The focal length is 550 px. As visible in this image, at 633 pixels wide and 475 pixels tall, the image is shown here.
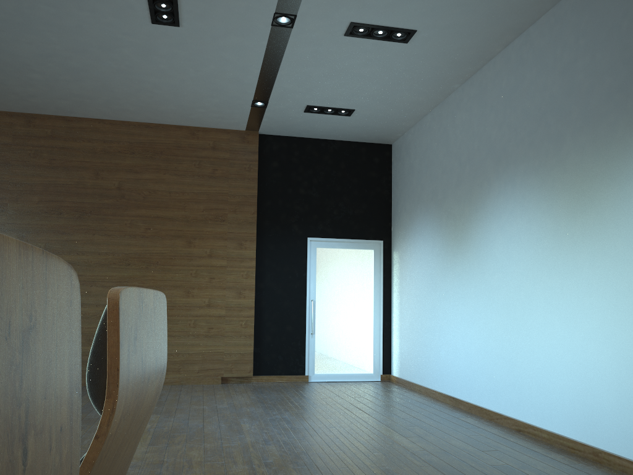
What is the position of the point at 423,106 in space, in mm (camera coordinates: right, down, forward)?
(1380, -2019, 7086)

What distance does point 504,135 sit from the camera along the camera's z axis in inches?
214

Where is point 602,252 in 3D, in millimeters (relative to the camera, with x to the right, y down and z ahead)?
(2117, -80, 4054)

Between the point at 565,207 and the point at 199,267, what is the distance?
504cm

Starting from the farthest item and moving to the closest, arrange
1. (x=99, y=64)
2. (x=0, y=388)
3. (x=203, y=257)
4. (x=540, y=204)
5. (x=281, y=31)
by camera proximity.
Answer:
(x=203, y=257) > (x=99, y=64) > (x=281, y=31) > (x=540, y=204) > (x=0, y=388)

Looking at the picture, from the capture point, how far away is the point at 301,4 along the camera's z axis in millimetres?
4748

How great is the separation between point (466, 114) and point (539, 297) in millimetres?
2496

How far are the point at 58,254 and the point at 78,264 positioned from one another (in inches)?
11.3

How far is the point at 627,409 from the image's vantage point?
3.77 meters

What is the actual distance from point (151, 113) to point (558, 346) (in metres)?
5.86

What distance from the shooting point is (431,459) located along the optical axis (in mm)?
4006

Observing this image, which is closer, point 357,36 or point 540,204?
point 540,204

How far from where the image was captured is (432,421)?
5391 mm

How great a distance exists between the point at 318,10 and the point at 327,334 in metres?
4.78

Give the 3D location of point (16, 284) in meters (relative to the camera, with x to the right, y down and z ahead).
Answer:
(-0.16, 0.01, 0.28)

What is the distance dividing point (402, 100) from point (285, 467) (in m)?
4.84

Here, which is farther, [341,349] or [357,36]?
[341,349]

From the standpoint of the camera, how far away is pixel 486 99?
5805mm

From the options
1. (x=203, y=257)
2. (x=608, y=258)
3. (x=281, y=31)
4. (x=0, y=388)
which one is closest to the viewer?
(x=0, y=388)

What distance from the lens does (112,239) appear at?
7.64 m

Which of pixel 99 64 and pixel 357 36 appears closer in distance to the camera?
pixel 357 36

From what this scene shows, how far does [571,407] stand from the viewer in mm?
4335

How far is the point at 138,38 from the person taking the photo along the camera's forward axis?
5.38m
